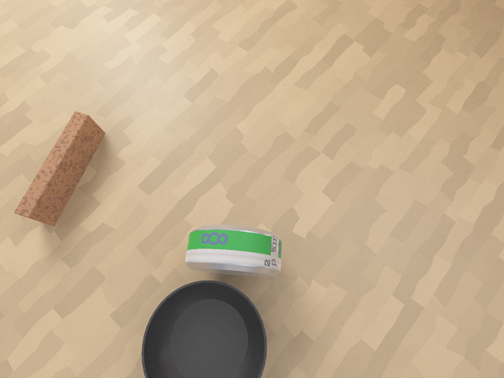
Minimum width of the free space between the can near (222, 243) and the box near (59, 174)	15.5 cm
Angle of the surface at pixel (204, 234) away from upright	56 degrees
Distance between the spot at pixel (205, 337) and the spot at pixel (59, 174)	22.1 cm
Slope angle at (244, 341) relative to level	3 degrees
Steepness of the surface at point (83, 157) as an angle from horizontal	90 degrees
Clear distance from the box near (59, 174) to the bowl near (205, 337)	15.2 cm
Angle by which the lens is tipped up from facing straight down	19 degrees
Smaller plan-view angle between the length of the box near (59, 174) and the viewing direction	19 degrees
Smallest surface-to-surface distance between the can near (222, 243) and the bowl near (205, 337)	0.8 cm
